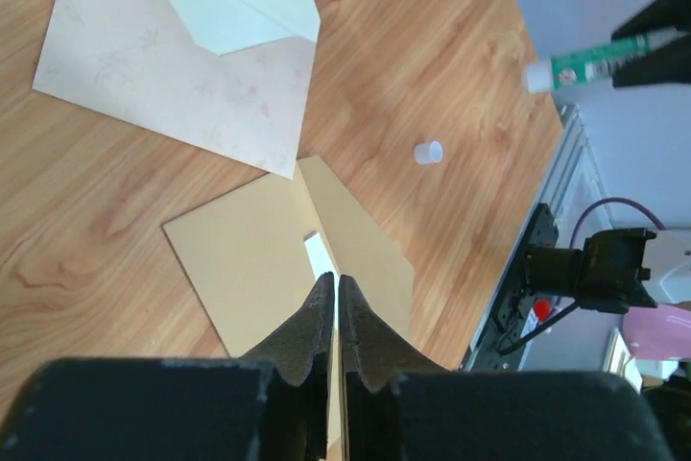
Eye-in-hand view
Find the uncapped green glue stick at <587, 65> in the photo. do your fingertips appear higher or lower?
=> The fingertips are lower in the photo.
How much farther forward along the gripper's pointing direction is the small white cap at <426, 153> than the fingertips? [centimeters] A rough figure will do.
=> Something like 23 centimeters.
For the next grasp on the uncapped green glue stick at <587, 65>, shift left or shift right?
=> Right, no doubt.
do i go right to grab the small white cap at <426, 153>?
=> Yes.
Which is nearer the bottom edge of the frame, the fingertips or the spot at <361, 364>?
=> The spot at <361, 364> is closer to the bottom edge than the fingertips.
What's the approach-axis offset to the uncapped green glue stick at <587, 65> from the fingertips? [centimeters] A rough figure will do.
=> Looks like 14 centimeters.
